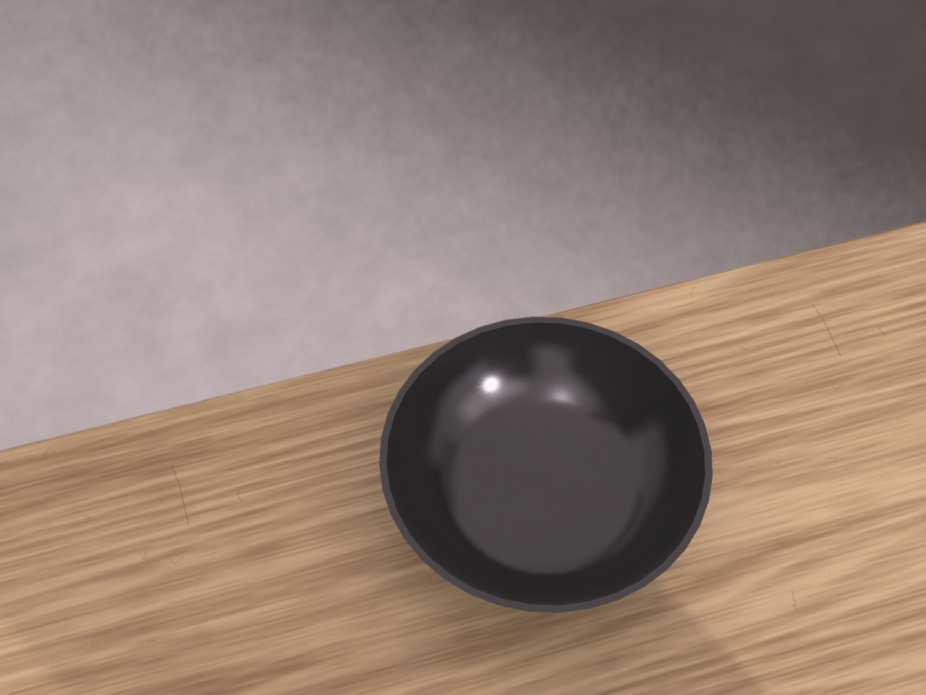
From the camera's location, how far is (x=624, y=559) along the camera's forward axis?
2.163 ft

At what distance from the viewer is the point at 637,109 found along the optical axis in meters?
2.012

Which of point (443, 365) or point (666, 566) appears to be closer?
point (666, 566)

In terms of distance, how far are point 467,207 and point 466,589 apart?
133.1 centimetres

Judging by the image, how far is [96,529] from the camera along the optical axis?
2.222 feet

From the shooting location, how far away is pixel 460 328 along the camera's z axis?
1.840 meters

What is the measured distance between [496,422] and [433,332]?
1140mm

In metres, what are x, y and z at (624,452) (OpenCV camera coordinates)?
(0.069, 0.045, 0.691)

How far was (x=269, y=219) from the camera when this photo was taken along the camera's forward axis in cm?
192.0

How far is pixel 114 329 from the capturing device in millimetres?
1837

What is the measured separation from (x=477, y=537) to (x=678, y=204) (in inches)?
51.64

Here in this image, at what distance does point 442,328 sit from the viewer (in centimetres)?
184.1

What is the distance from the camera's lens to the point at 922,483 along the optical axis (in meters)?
0.691

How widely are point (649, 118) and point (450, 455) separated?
137.8cm

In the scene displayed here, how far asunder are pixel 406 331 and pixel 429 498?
1170mm

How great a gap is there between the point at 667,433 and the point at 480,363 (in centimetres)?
8.5

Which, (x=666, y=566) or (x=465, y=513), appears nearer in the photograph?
(x=666, y=566)

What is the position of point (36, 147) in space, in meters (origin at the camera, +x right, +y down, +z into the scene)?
(-0.521, -0.244, 1.974)

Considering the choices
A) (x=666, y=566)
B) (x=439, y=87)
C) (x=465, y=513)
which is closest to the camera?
(x=666, y=566)

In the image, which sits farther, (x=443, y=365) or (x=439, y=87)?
(x=439, y=87)

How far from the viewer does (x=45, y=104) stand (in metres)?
2.010

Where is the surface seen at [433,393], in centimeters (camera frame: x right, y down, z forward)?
(-1.2, 1.9, 68.5)

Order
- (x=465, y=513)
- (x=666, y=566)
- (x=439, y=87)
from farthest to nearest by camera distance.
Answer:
(x=439, y=87) → (x=465, y=513) → (x=666, y=566)
